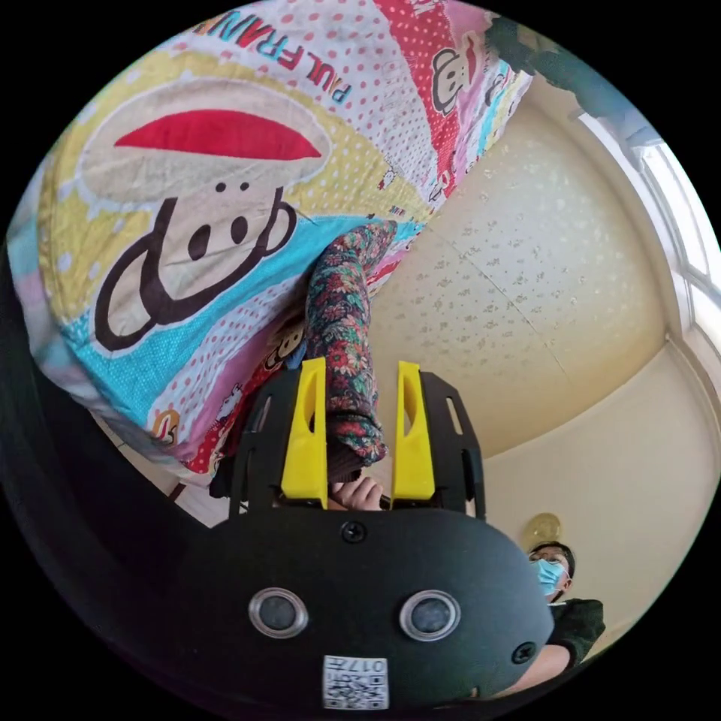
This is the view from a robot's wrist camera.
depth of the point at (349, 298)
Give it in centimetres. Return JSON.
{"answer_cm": 26}
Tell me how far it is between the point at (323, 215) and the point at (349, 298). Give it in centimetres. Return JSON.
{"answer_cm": 11}
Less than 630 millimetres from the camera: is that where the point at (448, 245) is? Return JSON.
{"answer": false}
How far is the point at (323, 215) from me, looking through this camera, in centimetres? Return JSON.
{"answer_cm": 21}
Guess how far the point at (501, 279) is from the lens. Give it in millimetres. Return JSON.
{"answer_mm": 1065}
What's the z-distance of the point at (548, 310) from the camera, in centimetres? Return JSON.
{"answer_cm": 105}
